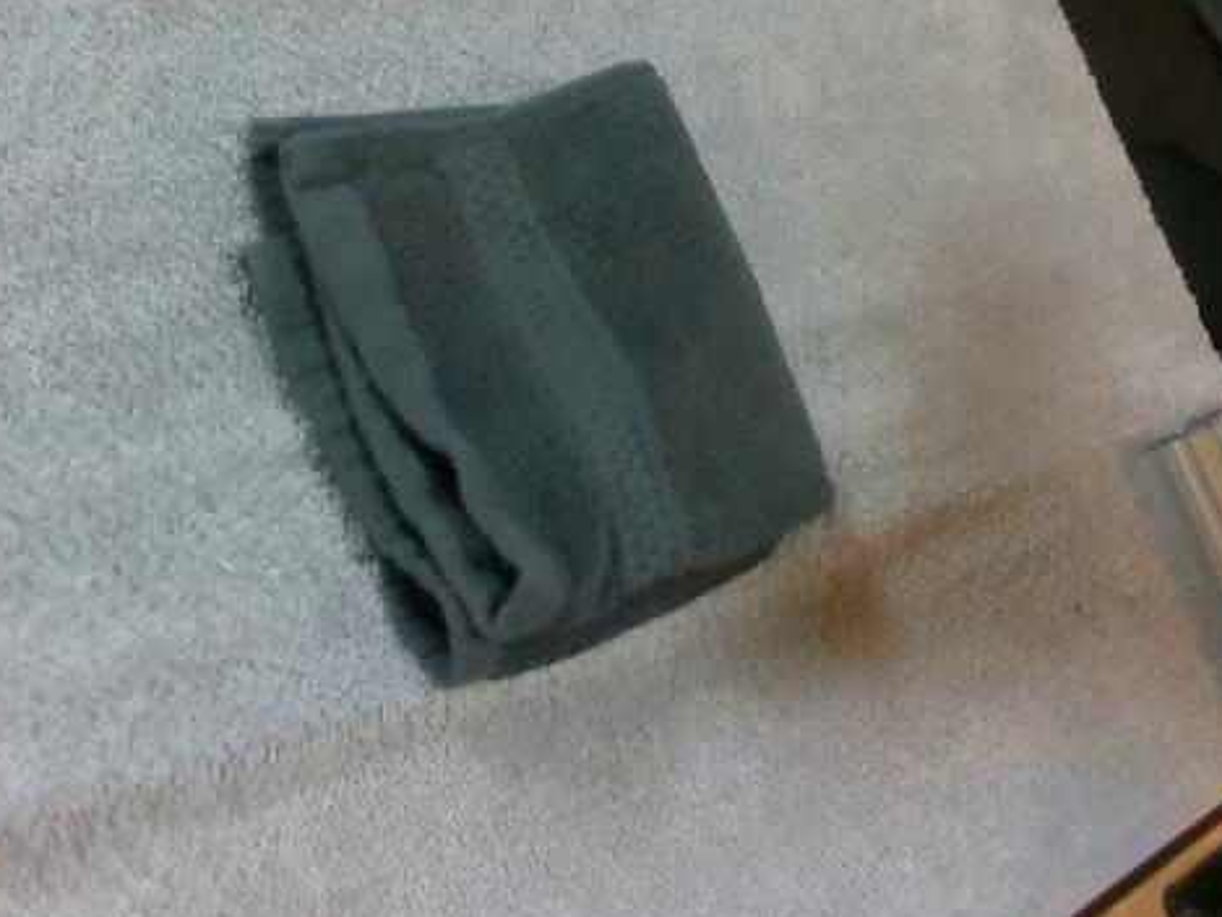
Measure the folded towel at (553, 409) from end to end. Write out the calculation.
Physical size ≈ 12.9 cm
Endpoints: (422, 109), (646, 620)
Size in the image = √((646 - 422)² + (620 - 109)²) = 558 px
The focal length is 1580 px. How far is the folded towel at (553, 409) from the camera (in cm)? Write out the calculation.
Depth = focal length · physical size / size in the image = 1580 · 12.9 / 558 = 36.5 cm
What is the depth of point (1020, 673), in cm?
44.7
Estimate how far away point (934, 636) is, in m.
0.43
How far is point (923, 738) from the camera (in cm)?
41.8
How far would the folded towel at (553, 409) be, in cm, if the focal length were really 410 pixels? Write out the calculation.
Depth = focal length · physical size / size in the image = 410 · 12.9 / 558 = 9.5 cm
